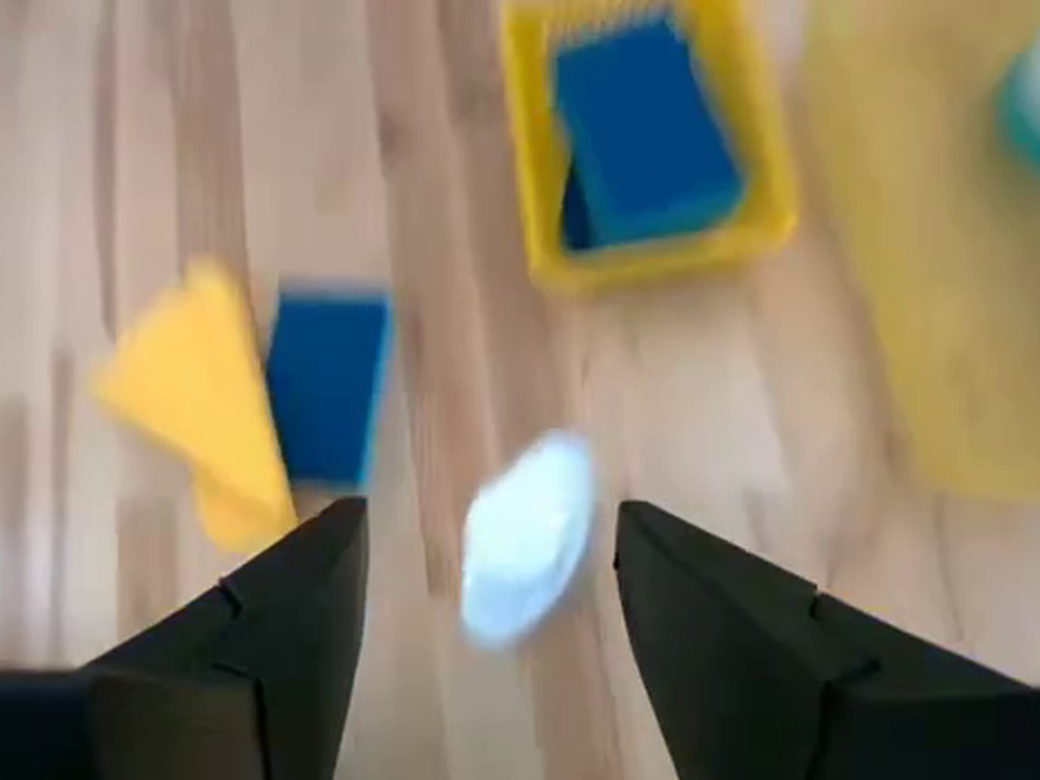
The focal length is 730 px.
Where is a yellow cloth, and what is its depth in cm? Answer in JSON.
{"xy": [181, 382], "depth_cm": 39.9}
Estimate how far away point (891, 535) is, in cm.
32.2
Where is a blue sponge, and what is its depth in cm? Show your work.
Position in the image: (332, 326)
Edge pixels: (310, 480), (334, 294)
Size in pixels = √((334 − 310)² + (480 − 294)²) = 188 px
Real size ≈ 10.2 cm
Distance = focal length × real size / size in pixels = 730 × 10.2 / 188 = 39.6 cm
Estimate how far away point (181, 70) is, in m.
0.482
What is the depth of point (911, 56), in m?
0.368
